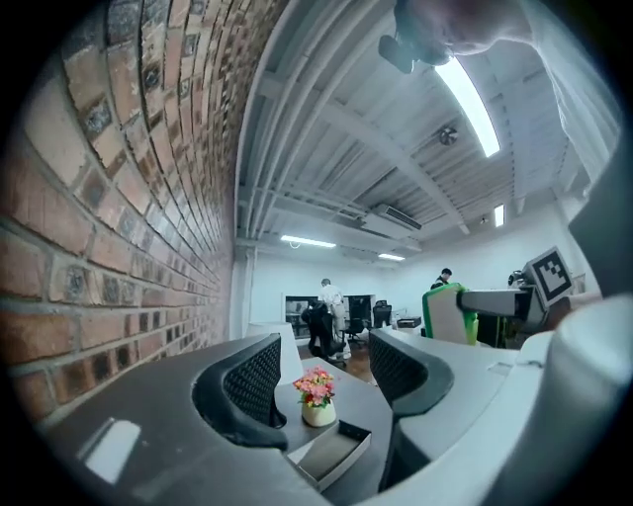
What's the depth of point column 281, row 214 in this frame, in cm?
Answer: 295.6 cm.
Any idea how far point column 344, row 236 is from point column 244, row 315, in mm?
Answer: 3178 mm.
